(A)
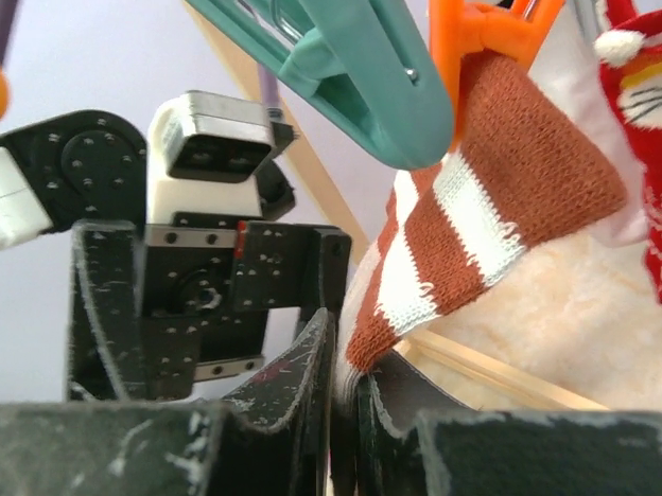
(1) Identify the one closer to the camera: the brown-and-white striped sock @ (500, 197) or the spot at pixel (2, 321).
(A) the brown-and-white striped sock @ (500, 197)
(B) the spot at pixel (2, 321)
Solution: A
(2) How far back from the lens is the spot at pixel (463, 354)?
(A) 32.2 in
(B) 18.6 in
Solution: B
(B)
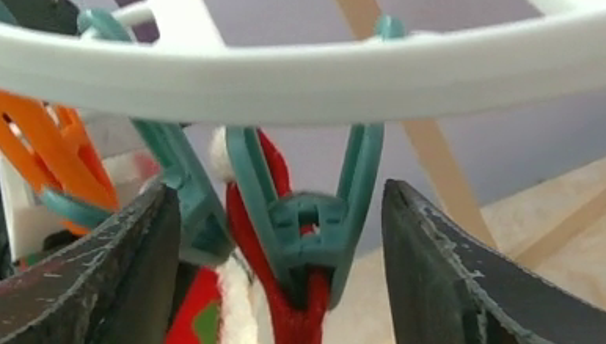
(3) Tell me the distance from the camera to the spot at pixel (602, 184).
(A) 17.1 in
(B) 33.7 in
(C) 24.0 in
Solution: C
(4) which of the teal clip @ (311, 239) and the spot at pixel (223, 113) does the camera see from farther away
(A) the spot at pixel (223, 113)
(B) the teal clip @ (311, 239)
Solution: B
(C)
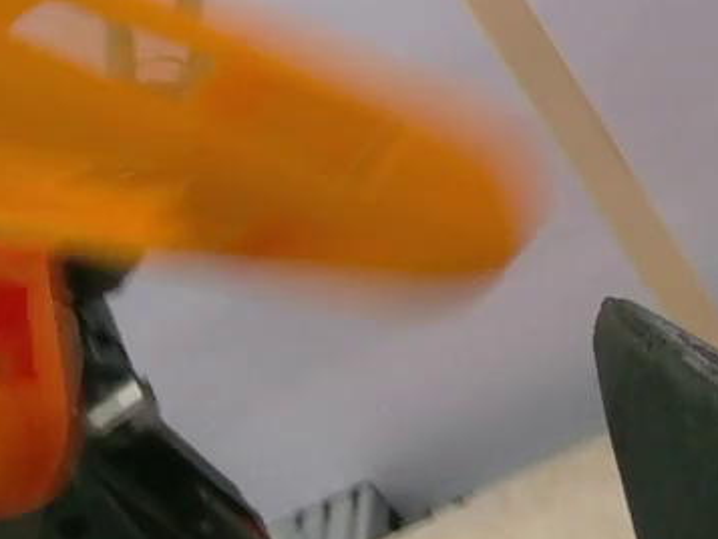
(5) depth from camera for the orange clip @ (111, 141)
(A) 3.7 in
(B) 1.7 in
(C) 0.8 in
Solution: A
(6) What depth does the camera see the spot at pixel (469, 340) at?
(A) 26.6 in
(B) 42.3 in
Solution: A
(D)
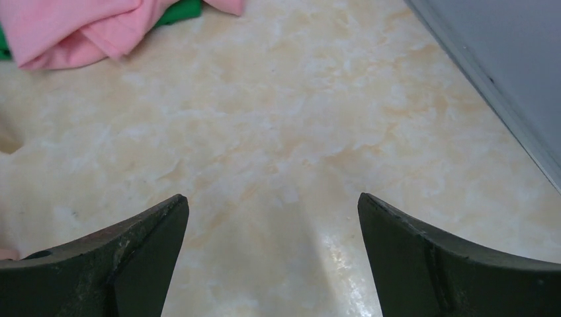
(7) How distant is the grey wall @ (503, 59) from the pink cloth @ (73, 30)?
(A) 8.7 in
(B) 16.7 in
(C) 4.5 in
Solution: B
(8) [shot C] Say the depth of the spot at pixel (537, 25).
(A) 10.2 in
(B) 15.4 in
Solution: B
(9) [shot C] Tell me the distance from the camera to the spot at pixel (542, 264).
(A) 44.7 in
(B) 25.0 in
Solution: B
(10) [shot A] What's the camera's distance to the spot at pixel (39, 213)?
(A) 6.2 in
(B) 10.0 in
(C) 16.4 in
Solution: B
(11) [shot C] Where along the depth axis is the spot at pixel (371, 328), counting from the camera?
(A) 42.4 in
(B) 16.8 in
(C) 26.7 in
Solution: C
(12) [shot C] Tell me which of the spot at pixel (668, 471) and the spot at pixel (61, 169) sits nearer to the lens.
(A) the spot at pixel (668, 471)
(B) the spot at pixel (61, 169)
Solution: B
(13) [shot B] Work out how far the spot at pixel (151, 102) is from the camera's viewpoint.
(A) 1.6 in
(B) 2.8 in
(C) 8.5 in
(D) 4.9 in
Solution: D
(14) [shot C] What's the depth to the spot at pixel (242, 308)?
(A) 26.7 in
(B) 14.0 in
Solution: A
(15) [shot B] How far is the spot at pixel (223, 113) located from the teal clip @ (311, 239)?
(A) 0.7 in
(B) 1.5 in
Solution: B
